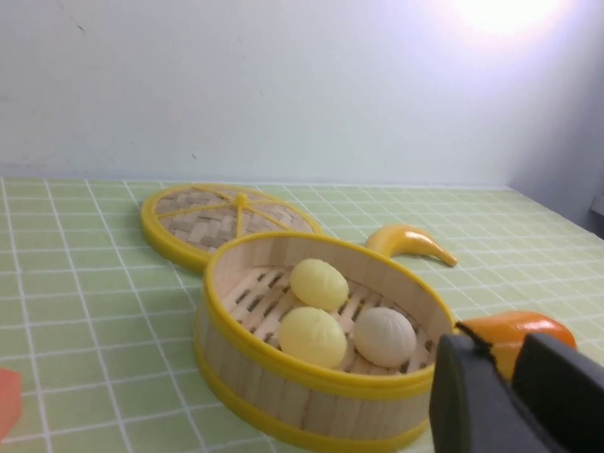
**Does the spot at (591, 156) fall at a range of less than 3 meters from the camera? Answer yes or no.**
yes

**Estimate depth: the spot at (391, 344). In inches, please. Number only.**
18.5

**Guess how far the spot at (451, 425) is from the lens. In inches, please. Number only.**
3.9

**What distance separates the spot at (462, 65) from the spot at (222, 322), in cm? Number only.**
72.8

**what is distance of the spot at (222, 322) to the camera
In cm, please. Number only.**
41.9

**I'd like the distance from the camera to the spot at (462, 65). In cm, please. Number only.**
97.3

